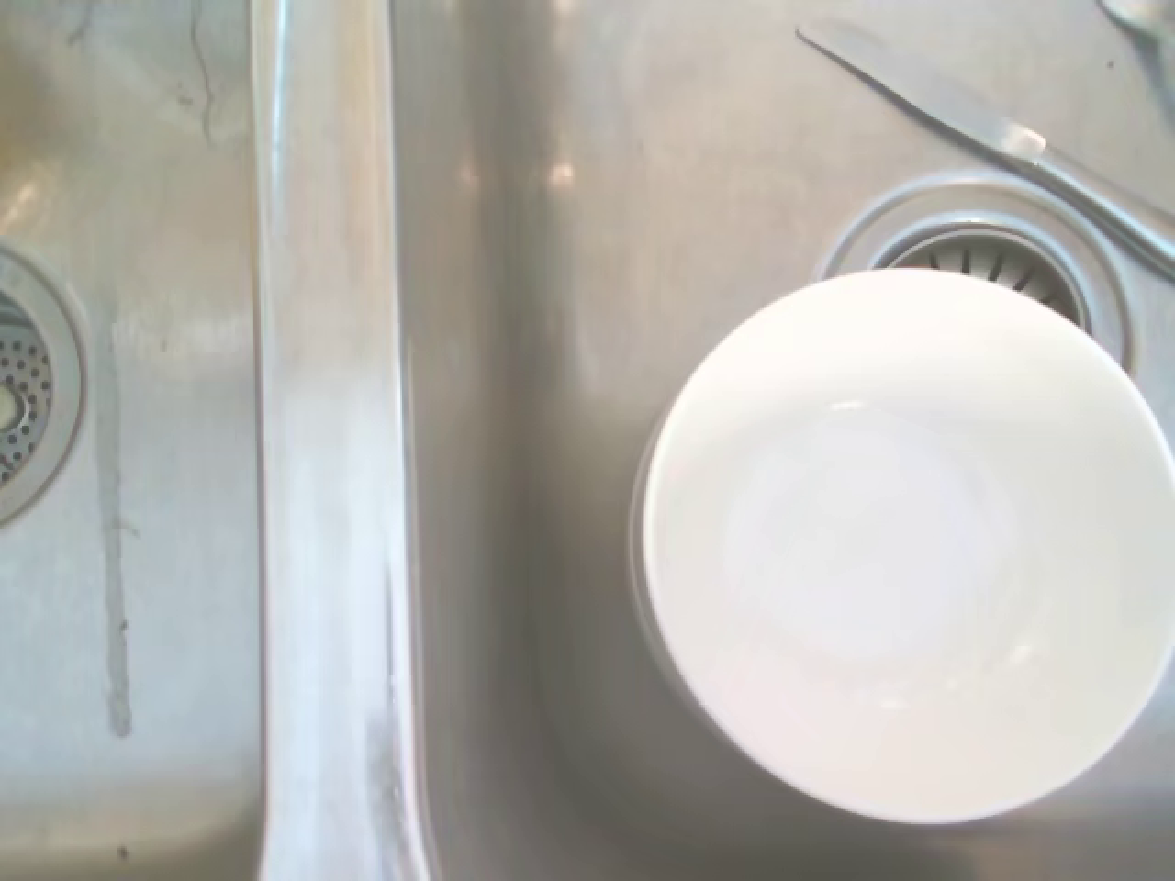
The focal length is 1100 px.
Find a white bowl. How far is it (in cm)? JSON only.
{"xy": [911, 542], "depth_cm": 35.3}
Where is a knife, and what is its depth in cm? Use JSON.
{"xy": [990, 127], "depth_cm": 43.9}
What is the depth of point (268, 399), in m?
0.217
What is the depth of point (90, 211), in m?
0.435
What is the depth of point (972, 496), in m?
0.352
